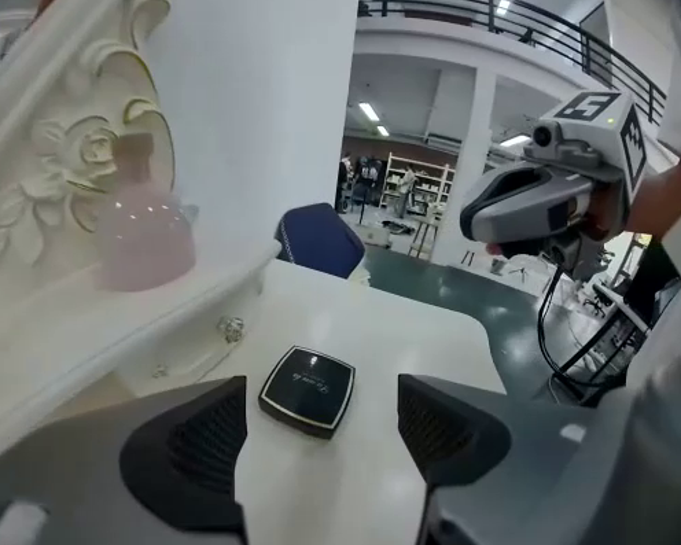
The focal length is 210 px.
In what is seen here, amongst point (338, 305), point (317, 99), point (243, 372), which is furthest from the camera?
point (317, 99)

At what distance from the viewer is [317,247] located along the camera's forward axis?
0.589m

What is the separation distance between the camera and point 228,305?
0.161m

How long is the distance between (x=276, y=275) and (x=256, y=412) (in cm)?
22.1

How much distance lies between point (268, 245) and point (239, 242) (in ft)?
0.101

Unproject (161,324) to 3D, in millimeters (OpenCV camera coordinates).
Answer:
(-101, 29, 91)

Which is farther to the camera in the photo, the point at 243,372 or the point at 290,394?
the point at 243,372

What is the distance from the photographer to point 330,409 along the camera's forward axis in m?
0.136

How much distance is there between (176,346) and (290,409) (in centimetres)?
9.5

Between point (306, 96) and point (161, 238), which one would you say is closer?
point (161, 238)

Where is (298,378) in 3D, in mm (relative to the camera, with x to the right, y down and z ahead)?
(-33, 86, 154)

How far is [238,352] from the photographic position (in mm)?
183

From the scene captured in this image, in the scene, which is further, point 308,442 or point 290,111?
point 290,111

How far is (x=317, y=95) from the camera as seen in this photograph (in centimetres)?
47.7

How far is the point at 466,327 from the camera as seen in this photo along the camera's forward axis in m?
0.282

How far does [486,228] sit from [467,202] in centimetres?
2.7

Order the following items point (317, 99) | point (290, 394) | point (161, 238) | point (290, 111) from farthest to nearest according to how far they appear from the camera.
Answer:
point (317, 99), point (290, 111), point (290, 394), point (161, 238)

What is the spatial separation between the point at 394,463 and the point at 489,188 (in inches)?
8.61

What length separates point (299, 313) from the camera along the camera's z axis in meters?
0.253

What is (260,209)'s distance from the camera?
405 millimetres

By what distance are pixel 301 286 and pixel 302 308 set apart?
0.053m

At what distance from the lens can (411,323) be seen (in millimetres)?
269

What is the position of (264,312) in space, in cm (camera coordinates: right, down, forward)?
(-9.4, 4.9, 24.3)
